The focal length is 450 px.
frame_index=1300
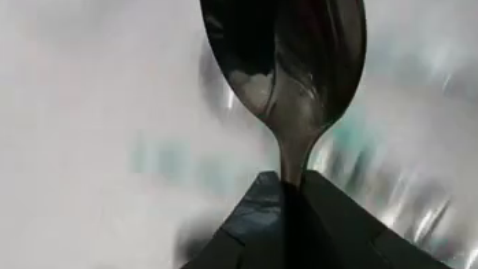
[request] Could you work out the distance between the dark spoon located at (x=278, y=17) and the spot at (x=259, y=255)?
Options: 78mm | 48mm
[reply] 48mm
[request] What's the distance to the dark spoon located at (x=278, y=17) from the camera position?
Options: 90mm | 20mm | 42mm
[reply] 90mm
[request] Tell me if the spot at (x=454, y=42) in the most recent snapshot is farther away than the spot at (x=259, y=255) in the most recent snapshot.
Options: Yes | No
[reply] Yes
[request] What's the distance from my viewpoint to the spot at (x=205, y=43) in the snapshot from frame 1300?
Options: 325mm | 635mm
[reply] 325mm
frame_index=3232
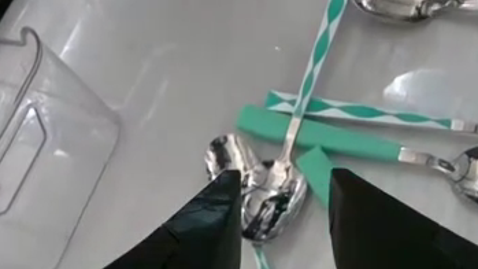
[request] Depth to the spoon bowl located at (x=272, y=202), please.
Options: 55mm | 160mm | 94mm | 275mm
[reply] 275mm
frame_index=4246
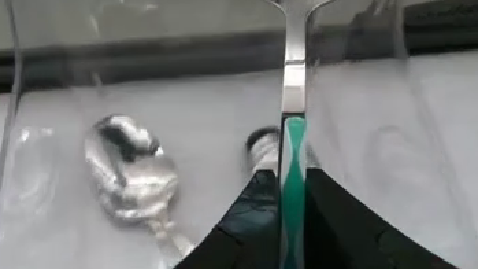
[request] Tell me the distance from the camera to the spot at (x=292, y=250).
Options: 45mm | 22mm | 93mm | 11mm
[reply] 93mm
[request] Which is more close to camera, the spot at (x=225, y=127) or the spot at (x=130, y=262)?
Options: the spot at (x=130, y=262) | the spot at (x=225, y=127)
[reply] the spot at (x=130, y=262)
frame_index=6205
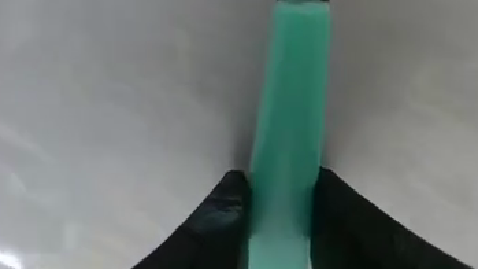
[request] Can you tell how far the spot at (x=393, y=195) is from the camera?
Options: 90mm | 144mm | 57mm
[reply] 90mm
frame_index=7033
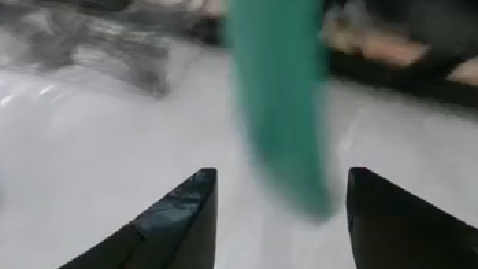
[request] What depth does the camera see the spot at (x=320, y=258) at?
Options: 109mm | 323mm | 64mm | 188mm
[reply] 323mm
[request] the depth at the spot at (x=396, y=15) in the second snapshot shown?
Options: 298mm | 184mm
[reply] 298mm
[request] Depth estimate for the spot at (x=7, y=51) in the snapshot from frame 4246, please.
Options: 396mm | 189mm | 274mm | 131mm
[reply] 274mm
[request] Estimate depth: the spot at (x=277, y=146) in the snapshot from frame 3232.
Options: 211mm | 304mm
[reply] 304mm
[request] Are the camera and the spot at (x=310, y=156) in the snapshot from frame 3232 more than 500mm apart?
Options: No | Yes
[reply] No
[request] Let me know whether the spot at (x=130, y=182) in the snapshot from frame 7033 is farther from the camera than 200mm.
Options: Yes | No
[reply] Yes
